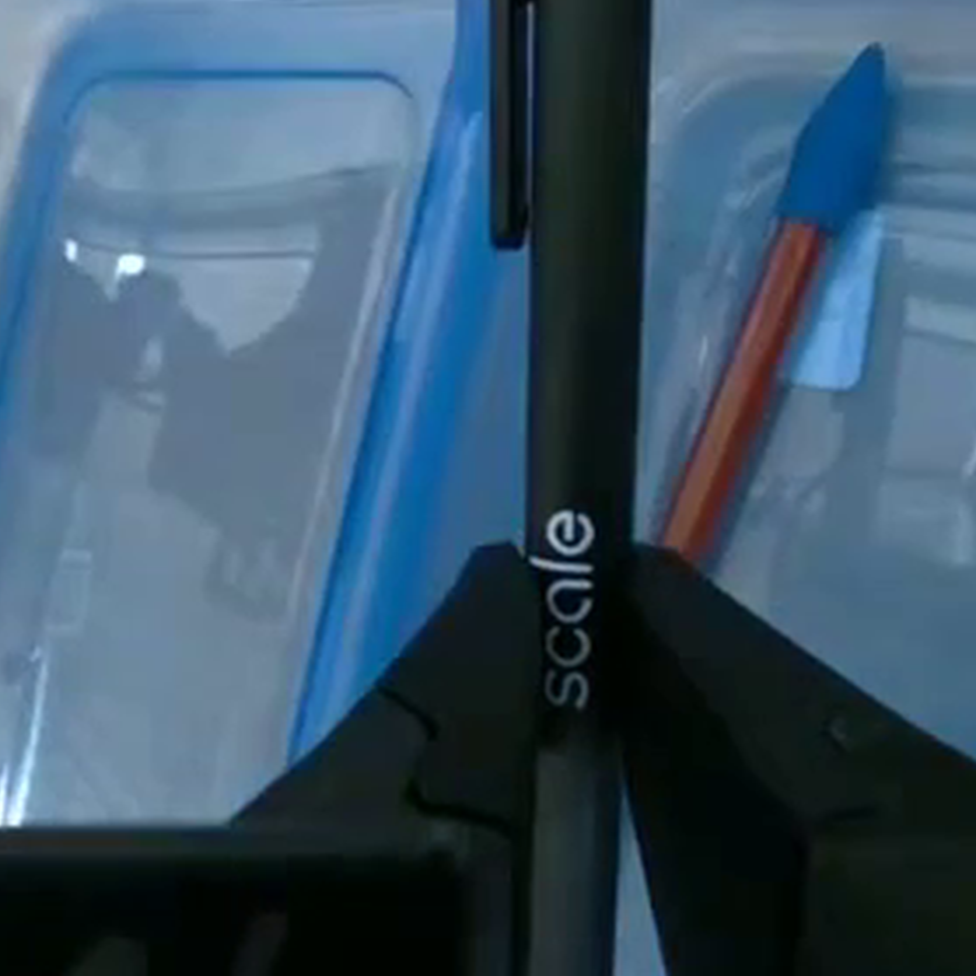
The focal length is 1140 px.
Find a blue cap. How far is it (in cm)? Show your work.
Pixel: (841, 152)
Opposite edges: (820, 224), (869, 46)
Size in the image = √((869 − 820)² + (224 − 46)²) = 185 px
Real size ≈ 2.3 cm
Distance = focal length × real size ÷ size in the image = 1140 × 2.3 ÷ 185 = 14.2 cm
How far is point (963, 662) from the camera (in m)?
0.14
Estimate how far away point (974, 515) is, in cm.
13.8
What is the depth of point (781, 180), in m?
0.15
